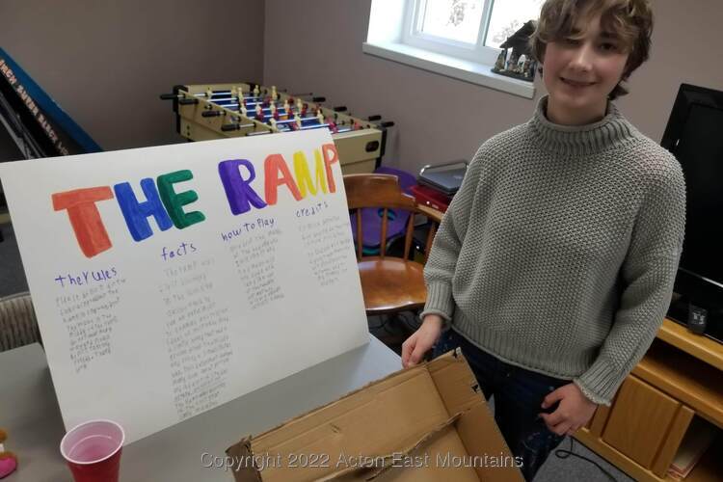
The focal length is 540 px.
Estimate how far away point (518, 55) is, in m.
2.424
